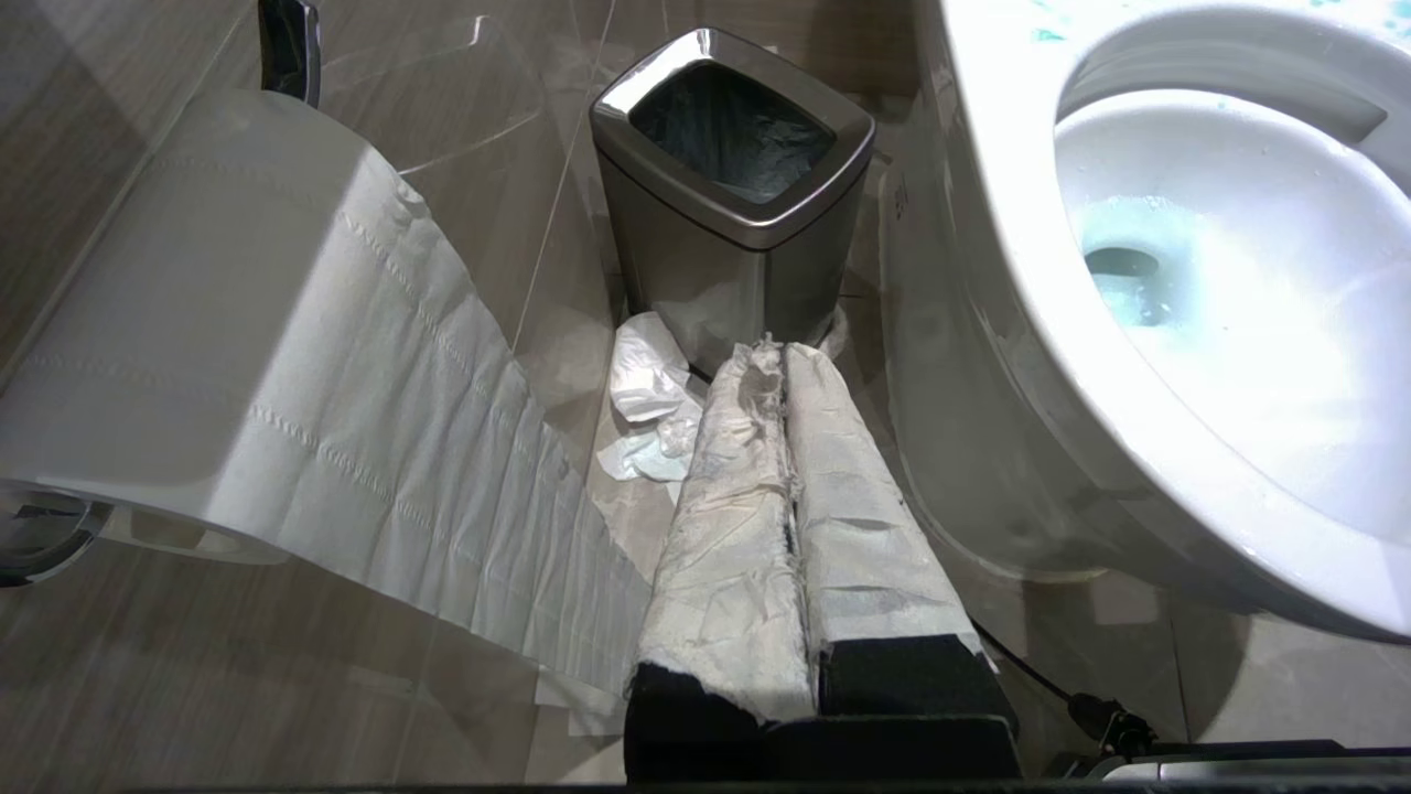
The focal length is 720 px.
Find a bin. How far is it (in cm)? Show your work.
Position in the image: (732, 145)
Edge pixels: (612, 222), (867, 166)
Apparent size = sqrt((867 - 612)^2 + (222 - 166)^2) = 261 px
Real size ≈ 25.2 cm
Depth = focal length * real size / apparent size = 720 * 25.2 / 261 = 69.5 cm
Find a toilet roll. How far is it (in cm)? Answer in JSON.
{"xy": [267, 389], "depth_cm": 15.2}
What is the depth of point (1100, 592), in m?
0.696
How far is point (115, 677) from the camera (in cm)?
22.7
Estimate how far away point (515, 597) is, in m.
0.296
